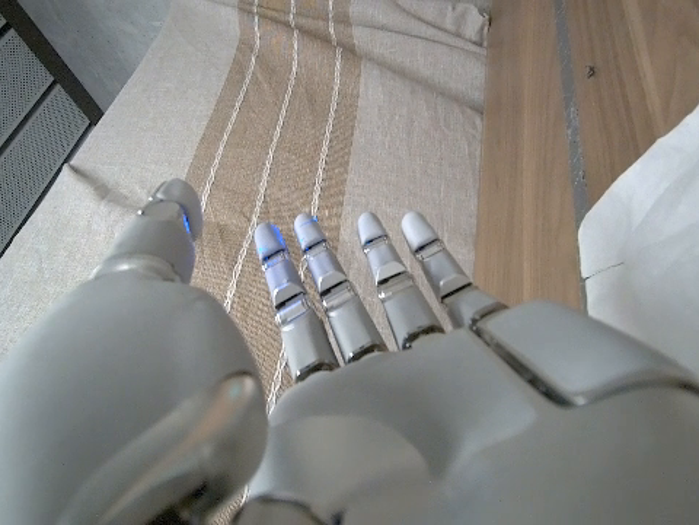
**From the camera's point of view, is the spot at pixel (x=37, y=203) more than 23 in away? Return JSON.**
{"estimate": true}

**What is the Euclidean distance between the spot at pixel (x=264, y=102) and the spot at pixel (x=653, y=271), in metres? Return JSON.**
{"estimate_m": 0.725}

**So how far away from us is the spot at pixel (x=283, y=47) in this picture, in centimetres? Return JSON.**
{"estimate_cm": 80.5}

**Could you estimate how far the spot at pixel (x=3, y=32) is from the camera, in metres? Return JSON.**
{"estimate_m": 1.085}

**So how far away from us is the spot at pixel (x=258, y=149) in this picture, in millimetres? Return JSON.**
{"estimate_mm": 666}

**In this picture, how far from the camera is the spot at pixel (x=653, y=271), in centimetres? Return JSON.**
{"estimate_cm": 19.0}

